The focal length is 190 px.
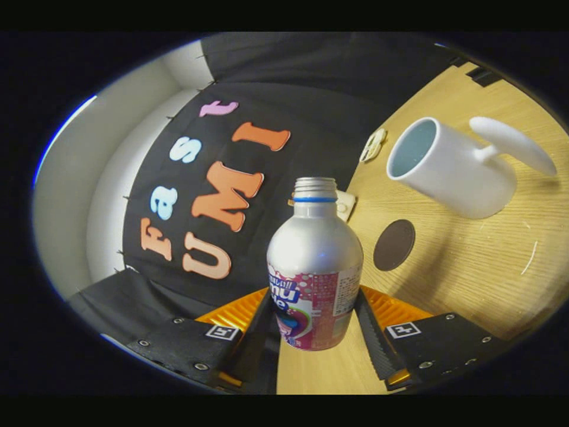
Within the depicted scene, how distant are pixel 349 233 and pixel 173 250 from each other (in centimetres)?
92.4

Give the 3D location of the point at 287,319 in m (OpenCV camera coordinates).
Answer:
(0.000, 0.081, 0.111)

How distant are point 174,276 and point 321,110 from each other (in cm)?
109.8

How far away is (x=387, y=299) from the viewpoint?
0.331 feet

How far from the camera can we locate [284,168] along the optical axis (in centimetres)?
73.1

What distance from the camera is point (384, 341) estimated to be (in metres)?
0.057

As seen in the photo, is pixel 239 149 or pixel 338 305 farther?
pixel 239 149

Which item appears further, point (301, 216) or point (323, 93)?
point (323, 93)

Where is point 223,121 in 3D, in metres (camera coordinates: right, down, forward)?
(-0.278, -0.456, 0.731)

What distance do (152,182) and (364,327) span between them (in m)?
1.030

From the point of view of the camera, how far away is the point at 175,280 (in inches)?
32.49

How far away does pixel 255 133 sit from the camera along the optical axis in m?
0.721

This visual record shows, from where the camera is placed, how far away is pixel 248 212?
762mm

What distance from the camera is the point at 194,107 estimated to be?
0.738 metres

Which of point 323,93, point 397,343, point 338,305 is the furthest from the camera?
point 323,93

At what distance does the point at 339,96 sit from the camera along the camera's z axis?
647mm

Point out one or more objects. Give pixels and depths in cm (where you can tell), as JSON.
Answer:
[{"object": "round dark brown coaster", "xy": [395, 245]}, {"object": "silver bottle", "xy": [314, 261], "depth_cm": 9.7}, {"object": "white wall panel", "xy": [71, 195]}, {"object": "light wooden table", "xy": [486, 279]}, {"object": "white cup", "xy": [451, 168]}]

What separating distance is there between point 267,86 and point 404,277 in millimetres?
911
